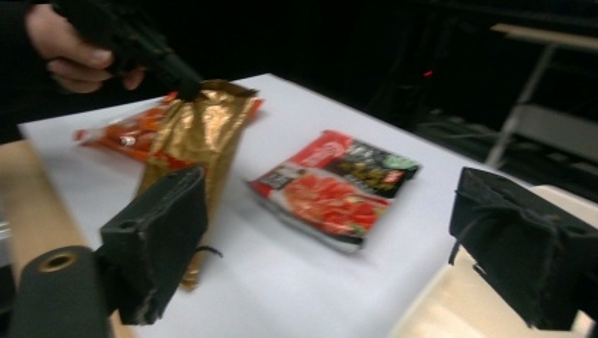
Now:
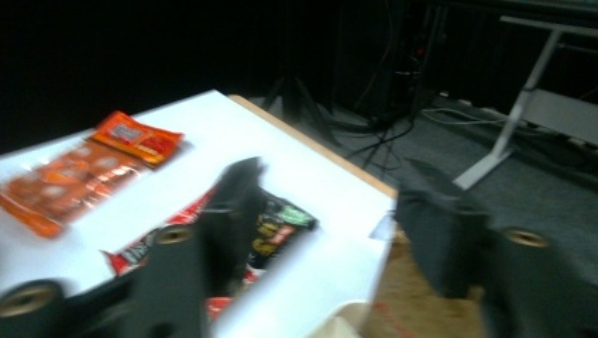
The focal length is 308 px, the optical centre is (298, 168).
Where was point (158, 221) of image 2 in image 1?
[263, 168]
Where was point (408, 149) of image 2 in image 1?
hidden
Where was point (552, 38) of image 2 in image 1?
[544, 58]
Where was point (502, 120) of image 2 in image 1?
[492, 134]
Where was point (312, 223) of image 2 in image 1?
[418, 167]
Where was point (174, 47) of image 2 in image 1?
[198, 43]
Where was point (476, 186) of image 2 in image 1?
hidden
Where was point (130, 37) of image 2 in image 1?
[160, 28]
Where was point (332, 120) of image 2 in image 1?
hidden
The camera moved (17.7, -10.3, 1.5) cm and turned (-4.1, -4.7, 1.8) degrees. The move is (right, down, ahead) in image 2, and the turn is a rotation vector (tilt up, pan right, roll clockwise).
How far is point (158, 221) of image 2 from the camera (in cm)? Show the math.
Same point in image 1: (263, 168)
Lens distortion: small
Corrected for the turn = (263, 168) rotated by (4.1, 4.7, -1.8) degrees = (288, 147)
Parallax in x = 288 − 158 = 130 px
Pixels from centre = 288 − 298 = -10 px
Depth = (focal length × move right − pixels from centre × move ahead) / parallax = (308 × 17.7 − (-10) × 1.5) / 130 = (5451.6 − (-15)) / 130 = 5466.6 / 130 = 42.1 cm
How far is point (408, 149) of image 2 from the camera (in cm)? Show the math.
Same point in image 1: hidden, so can't triangulate
Depth by eye ≈ 165.0 cm
